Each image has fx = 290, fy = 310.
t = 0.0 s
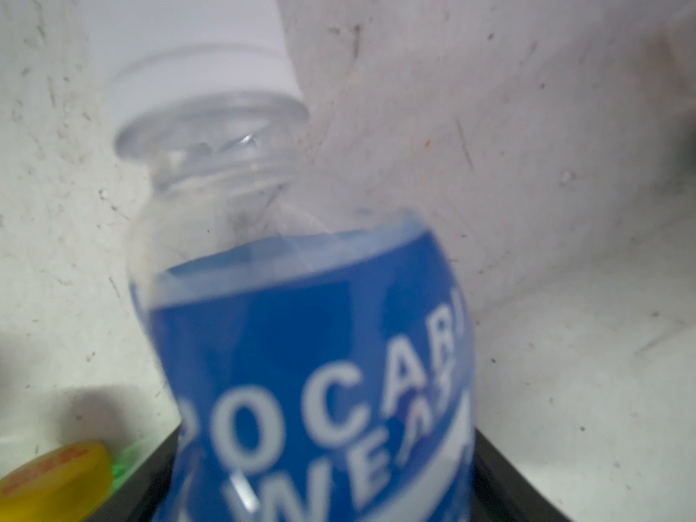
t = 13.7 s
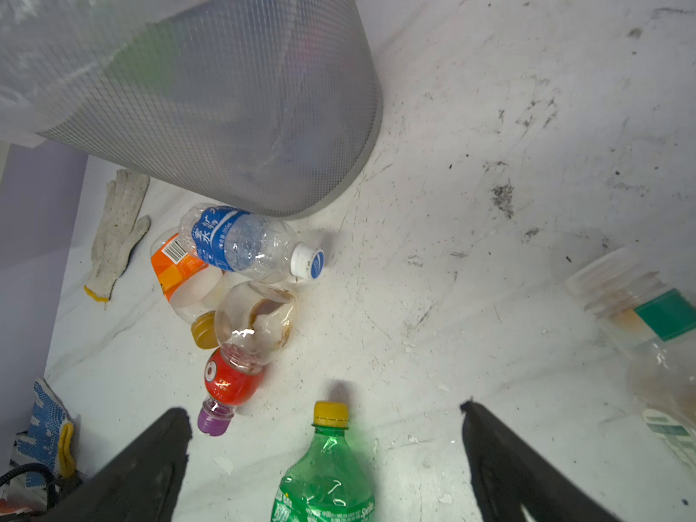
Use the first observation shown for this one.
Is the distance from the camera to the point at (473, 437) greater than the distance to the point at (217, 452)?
Yes

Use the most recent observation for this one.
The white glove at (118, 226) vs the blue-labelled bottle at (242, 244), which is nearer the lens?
The blue-labelled bottle

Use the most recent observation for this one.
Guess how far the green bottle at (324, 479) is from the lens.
0.228 meters

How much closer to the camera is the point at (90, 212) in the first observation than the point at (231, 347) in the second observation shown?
0.177 meters

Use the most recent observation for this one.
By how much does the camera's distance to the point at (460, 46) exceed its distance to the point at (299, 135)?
0.069 meters

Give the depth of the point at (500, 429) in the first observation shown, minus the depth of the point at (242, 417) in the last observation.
-0.210 meters

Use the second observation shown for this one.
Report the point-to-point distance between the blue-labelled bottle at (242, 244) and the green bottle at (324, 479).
0.197 meters

